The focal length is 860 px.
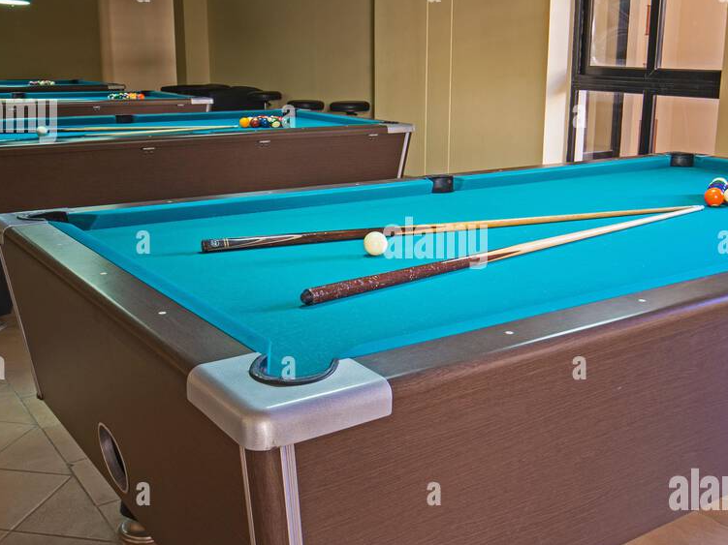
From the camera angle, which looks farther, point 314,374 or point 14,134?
point 14,134

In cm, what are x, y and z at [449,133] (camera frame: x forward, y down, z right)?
(721, -117, 72)

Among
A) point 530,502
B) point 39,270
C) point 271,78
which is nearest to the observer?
point 530,502

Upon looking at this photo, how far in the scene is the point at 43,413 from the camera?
301 cm

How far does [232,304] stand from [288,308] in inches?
4.1

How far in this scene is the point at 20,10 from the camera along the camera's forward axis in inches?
495

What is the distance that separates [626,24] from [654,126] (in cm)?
88

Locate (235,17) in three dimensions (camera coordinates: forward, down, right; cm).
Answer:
(1105, -321, -160)

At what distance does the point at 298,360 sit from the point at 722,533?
1544 mm

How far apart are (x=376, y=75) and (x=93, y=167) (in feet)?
14.9

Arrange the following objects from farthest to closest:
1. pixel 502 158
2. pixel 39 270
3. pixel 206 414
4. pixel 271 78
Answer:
pixel 271 78 → pixel 502 158 → pixel 39 270 → pixel 206 414

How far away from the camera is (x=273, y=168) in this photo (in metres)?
4.42

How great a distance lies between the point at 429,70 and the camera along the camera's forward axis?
7.32 meters

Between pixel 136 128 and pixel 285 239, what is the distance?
3074 mm

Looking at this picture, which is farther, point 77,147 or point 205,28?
point 205,28

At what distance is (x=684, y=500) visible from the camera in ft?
4.95

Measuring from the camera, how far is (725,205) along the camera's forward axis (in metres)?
2.51

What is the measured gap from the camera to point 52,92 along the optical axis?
731cm

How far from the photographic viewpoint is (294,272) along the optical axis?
1.75 meters

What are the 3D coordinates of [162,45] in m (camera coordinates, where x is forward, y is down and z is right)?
(14.10, -3.62, -3.19)

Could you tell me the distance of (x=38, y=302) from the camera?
1966mm

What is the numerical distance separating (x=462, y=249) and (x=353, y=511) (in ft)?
3.14

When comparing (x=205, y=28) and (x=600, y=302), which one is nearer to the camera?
(x=600, y=302)
